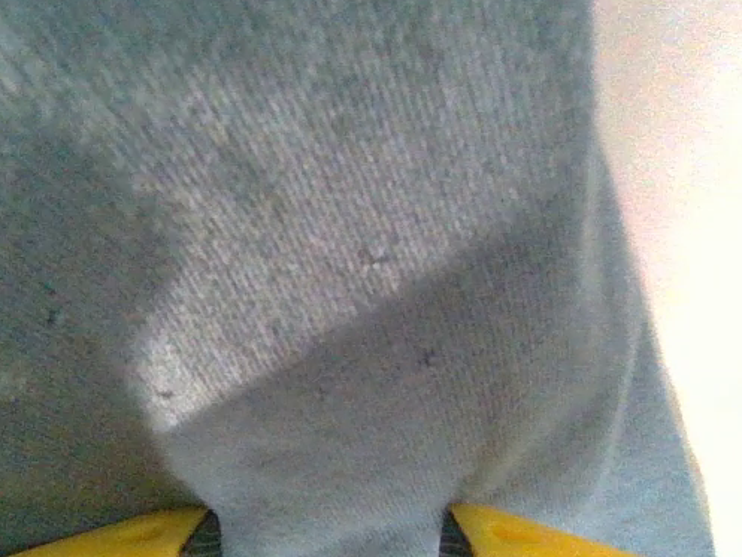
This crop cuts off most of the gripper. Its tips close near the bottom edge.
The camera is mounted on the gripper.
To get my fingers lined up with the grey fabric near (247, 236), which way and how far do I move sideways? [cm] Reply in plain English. Close to 0.9 centimetres to the left.
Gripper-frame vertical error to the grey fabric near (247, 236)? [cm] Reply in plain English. 5.1 centimetres up relative to the gripper axis.
